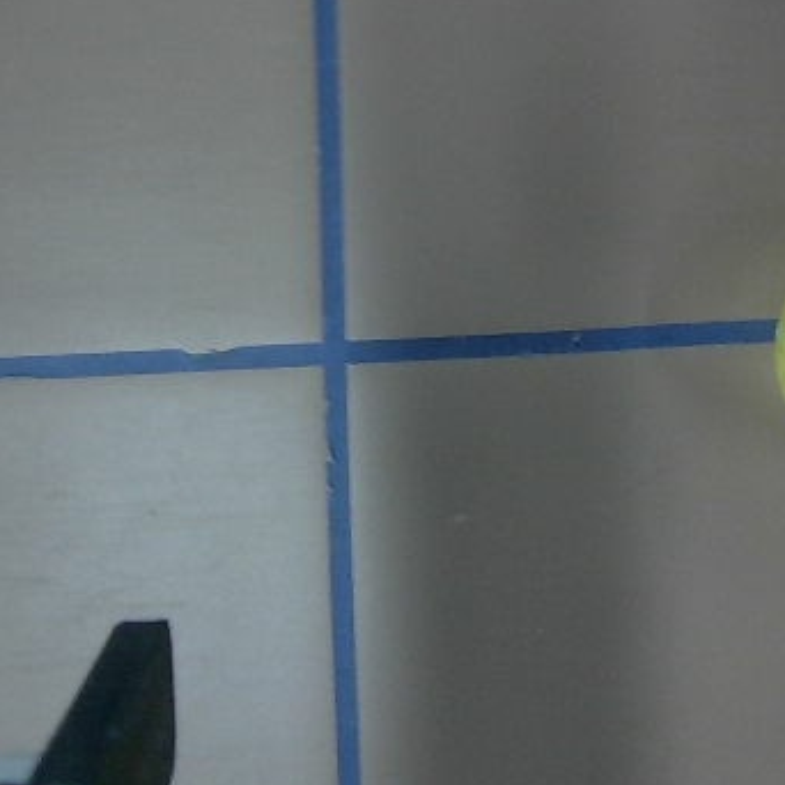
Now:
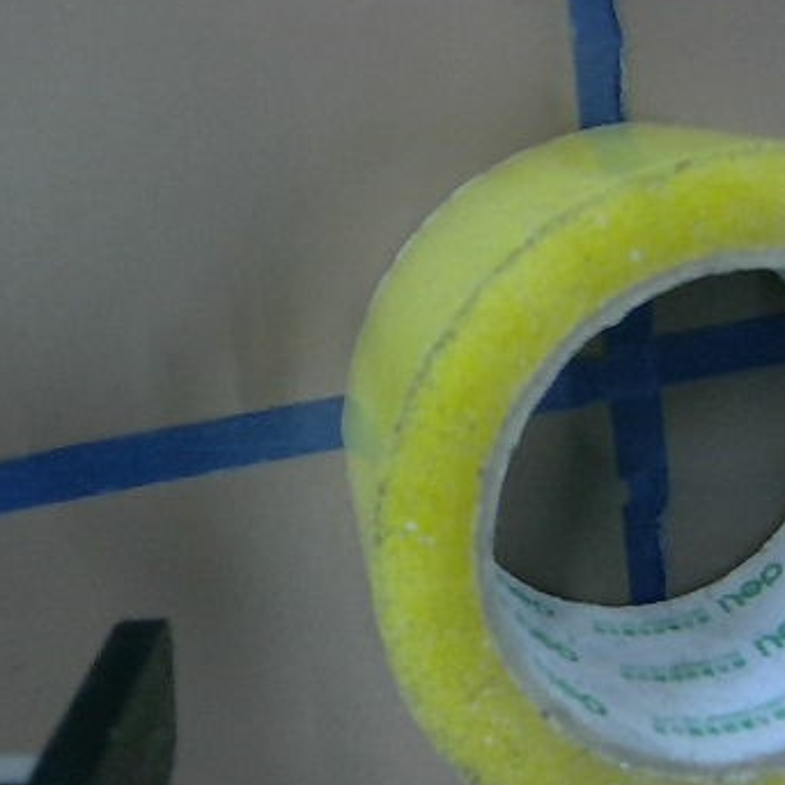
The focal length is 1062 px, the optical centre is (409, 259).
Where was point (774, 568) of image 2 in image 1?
out of view
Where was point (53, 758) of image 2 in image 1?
on the gripper
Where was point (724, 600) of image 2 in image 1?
out of view
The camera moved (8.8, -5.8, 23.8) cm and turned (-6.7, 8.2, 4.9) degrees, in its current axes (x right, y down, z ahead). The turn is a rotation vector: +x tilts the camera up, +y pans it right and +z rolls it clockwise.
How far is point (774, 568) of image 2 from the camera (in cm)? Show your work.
Match in image 1: out of view, so can't triangulate
Estimated depth ≈ 19.5 cm
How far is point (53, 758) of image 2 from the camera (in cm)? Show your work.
Match in image 1: it moves with the camera, so can't triangulate
Estimated depth ≈ 11.2 cm
